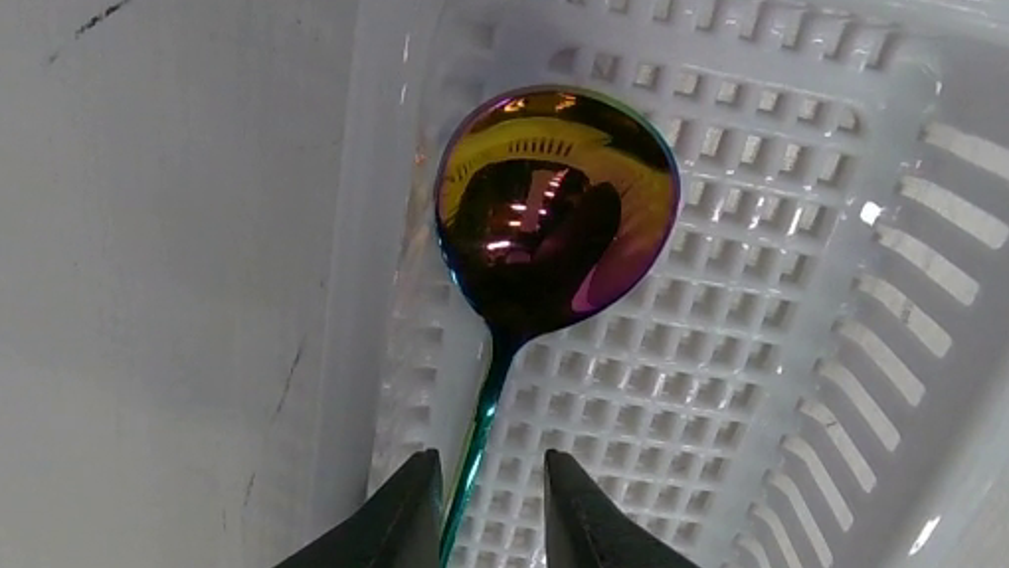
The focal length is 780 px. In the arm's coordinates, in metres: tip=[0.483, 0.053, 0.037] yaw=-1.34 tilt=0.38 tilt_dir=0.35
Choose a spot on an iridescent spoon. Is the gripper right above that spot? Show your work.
Iridescent spoon: at (554, 208)
Where the gripper would land: (495, 424)
Gap right in the image ≈ 0.010 m
Gap up in the image ≈ 0.053 m
Image right, in the arm's axes = (cos(yaw), sin(yaw)) = (cos(-1.34), sin(-1.34)) = (0.229, -0.973)
Image up, in the arm's axes = (-sin(yaw), cos(yaw)) = (0.973, 0.229)
Move = gap right × image right + gap up × image up = 0.010 × (0.229, -0.973) + 0.053 × (0.973, 0.229) = (0.054, 0.002) m
Target = tip + move = (0.483, 0.053) + (0.054, 0.002) = (0.537, 0.055) m
Distance to move = √(0.054² + 0.002²) = 0.054 m
Lined up (within 0.02 m)? 0.054 ≥ 0.02, so no
